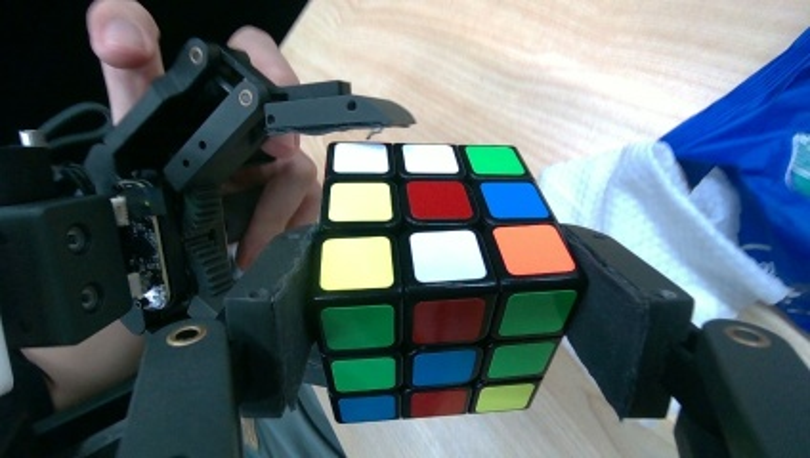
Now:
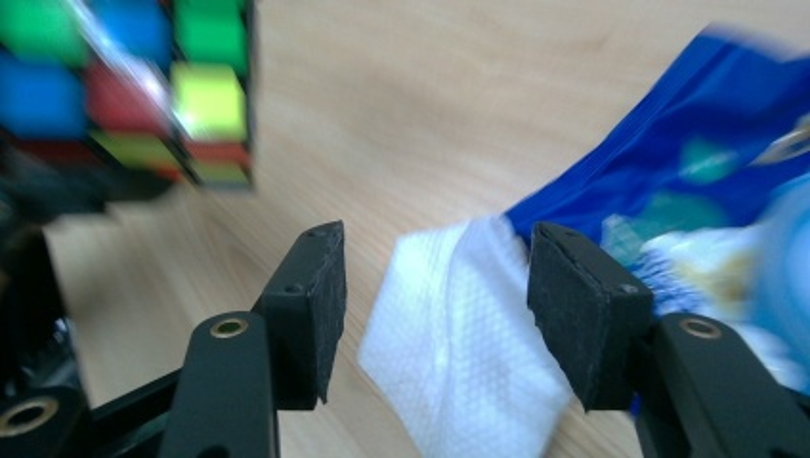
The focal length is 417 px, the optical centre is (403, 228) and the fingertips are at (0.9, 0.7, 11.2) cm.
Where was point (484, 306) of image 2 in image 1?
[642, 231]
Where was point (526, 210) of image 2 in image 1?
[688, 134]
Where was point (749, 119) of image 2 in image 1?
out of view
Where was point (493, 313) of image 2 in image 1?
[651, 238]
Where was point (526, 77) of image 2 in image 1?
out of view
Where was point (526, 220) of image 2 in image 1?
[687, 145]
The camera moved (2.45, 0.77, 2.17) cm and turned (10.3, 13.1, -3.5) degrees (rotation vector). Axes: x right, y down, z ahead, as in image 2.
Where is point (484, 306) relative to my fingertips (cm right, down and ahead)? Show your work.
Match in image 1: (642, 231)
Lens distortion: small
Without the rotation = (642, 231) rotated by (-10.3, -13.1, 3.5) degrees = (529, 314)
Parallax in x = 529 − 484 = 45 px
Pixels from centre = 529 − 403 = 126 px
Depth = (focal length × move right − pixels from centre × move ahead) ÷ parallax = (417 × 2.45 − 126 × 2.17) ÷ 45 = (1021.65 − 273.42) ÷ 45 = 748.23 ÷ 45 = 16.6 cm
Right of the camera = (x − centre x) × depth ÷ focal length = (484 − 403) × 16.6 ÷ 417 = 3.2 cm
Down from the camera = (y − centre y) × depth ÷ focal length = (306 − 228) × 16.6 ÷ 417 = 3.1 cm
Offset = (right, down, depth) − fingertips = (3.2, 3.1, 16.6) − (0.9, 0.7, 11.2) = (2.3, 2.4, 5.4) cm
Between the fingers? no
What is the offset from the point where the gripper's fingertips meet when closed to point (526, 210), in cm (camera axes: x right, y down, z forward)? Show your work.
Match in image 1: (688, 134)
Lens distortion: small
Without the rotation = (688, 134) rotated by (-10.3, -13.1, 3.5) degrees = (564, 229)
Parallax in x = 564 − 526 = 38 px
Pixels from centre = 564 − 403 = 161 px
Depth = (focal length × move right − pixels from centre × move ahead) ÷ parallax = (417 × 2.45 − 161 × 2.17) ÷ 38 = (1021.65 − 349.37) ÷ 38 = 672.28 ÷ 38 = 17.7 cm
Right of the camera = (x − centre x) × depth ÷ focal length = (526 − 403) × 17.7 ÷ 417 = 5.2 cm
Down from the camera = (y − centre y) × depth ÷ focal length = (210 − 228) × 17.7 ÷ 417 = -0.8 cm
Offset = (right, down, depth) − fingertips = (5.2, -0.8, 17.7) − (0.9, 0.7, 11.2) = (4.3, -1.5, 6.5) cm
Between the fingers? no
